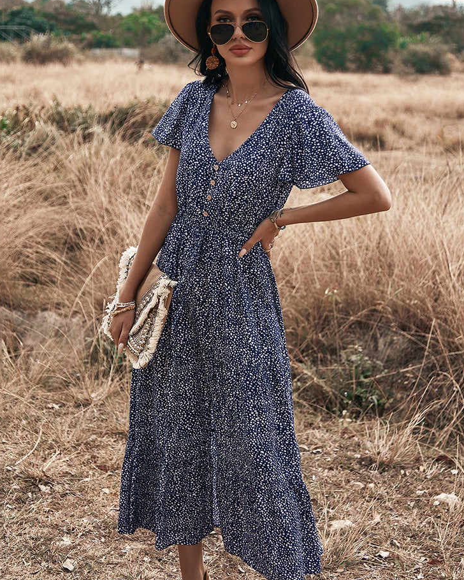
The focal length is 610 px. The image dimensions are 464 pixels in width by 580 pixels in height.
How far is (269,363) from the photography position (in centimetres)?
167

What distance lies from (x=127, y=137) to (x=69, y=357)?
2.91 m

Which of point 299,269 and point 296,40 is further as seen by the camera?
point 299,269

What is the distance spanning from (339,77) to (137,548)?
16.9 m

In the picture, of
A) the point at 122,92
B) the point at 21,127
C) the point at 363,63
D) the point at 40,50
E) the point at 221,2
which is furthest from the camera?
the point at 363,63

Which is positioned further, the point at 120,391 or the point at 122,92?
the point at 122,92

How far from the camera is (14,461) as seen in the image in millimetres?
2682

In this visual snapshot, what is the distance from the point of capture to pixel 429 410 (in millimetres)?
2966

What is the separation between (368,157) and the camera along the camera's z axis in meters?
6.31

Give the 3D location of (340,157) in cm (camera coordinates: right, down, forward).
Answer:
(26, -32, 146)

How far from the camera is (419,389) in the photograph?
3.11 meters

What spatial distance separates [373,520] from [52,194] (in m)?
3.28

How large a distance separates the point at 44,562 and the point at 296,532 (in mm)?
1021

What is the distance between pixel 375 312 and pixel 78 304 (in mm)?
1761

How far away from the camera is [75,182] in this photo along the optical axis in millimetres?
4566

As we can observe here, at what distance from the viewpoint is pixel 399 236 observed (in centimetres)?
351

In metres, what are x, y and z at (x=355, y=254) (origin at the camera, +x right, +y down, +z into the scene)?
(0.72, -0.21, 3.52)

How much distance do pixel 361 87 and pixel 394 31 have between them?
812cm

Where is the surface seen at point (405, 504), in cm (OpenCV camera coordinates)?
(71, 88, 251)

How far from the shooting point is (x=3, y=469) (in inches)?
104

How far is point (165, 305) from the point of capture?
5.55 feet

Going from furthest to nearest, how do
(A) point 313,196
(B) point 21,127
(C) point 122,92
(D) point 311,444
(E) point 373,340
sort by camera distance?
(C) point 122,92 > (B) point 21,127 > (A) point 313,196 > (E) point 373,340 > (D) point 311,444

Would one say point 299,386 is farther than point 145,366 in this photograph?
Yes
